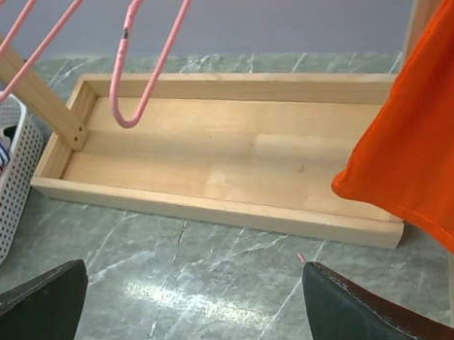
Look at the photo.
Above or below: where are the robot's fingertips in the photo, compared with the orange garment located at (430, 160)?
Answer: The robot's fingertips appear below the orange garment located at (430, 160) in the photo.
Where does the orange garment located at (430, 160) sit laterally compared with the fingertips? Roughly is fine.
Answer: About 174 millimeters to the right, I think.
